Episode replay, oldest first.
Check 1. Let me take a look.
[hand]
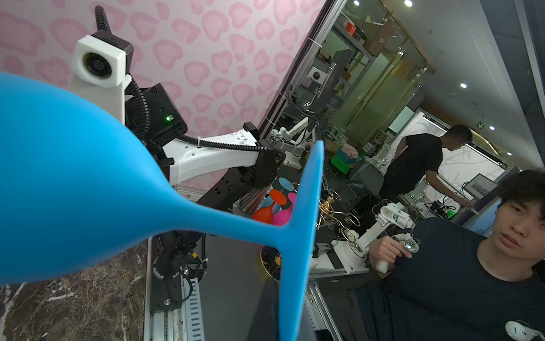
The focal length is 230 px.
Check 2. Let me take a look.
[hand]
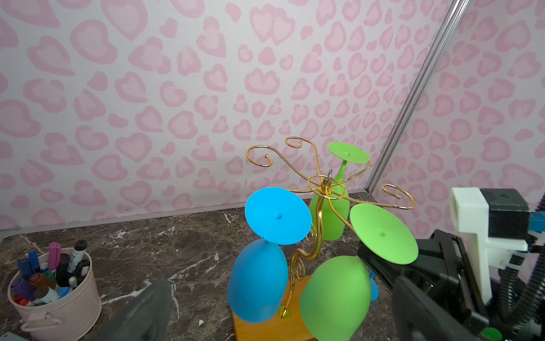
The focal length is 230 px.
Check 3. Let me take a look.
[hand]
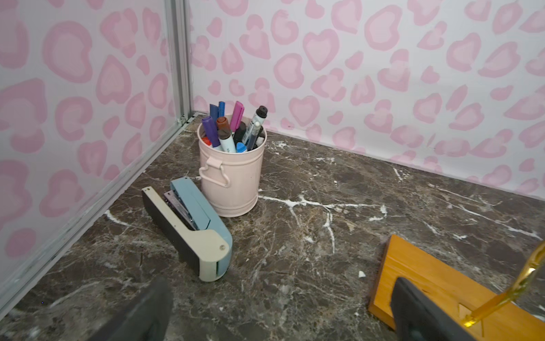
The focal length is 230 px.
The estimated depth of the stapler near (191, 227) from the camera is 30.9 centimetres.
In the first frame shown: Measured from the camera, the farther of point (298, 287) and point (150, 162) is point (150, 162).
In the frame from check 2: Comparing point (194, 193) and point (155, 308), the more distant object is point (194, 193).
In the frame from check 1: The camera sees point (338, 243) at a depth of 110.3 centimetres.
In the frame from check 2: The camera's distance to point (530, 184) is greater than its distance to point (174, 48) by 11.1 centimetres.
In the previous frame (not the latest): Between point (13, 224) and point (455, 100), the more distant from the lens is point (455, 100).
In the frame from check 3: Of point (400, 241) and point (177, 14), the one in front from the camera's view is point (400, 241).
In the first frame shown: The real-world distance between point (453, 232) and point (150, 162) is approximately 101.0 centimetres.
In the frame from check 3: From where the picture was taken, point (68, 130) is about 32.6 centimetres away.
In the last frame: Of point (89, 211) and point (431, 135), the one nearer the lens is point (89, 211).
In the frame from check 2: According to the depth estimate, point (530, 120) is 59.2 centimetres from the camera.
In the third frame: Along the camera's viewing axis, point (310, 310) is 28.0 centimetres out.
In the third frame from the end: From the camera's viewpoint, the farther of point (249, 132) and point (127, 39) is point (127, 39).
